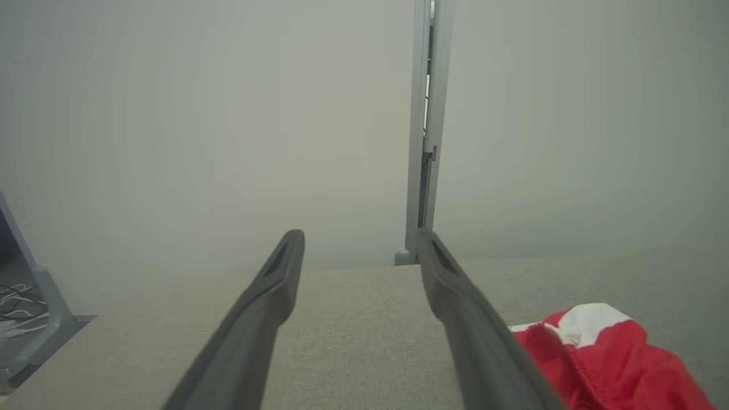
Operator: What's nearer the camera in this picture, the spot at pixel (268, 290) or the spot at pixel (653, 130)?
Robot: The spot at pixel (268, 290).
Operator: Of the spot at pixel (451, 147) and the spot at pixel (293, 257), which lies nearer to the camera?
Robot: The spot at pixel (293, 257).
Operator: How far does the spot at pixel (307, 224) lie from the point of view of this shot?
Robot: Roughly 688 mm.
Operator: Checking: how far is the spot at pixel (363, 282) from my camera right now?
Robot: Roughly 400 mm.
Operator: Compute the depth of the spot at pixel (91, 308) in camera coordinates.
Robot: Roughly 750 mm.
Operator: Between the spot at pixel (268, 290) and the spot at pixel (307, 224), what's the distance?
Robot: Roughly 628 mm.
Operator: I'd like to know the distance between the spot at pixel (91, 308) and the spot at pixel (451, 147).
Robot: Roughly 1069 mm.
